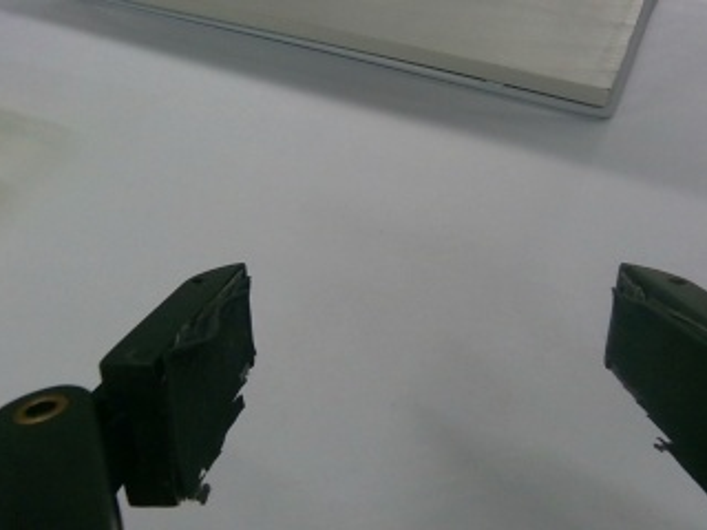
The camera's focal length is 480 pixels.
Seen from the camera, of point [522, 85] and point [91, 305] the further one is point [522, 85].
From where the picture was taken, point [522, 363] is about 0.156 m away.
In this image, the depth of point [175, 239] is roughly 0.204 m.
The scene depth at point [378, 60] is 0.265 m.
In this image, the depth of point [385, 135] is roughly 0.232 m.
